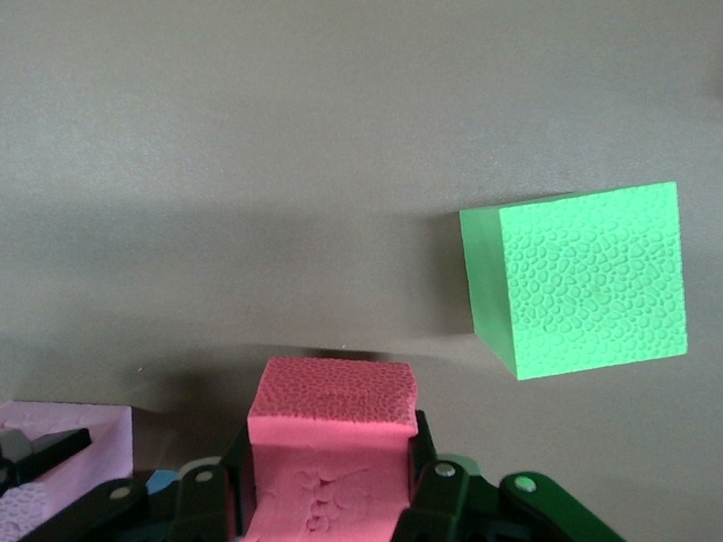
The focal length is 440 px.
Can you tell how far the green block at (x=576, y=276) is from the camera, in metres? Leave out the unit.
0.147
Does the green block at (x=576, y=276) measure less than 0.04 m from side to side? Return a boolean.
False
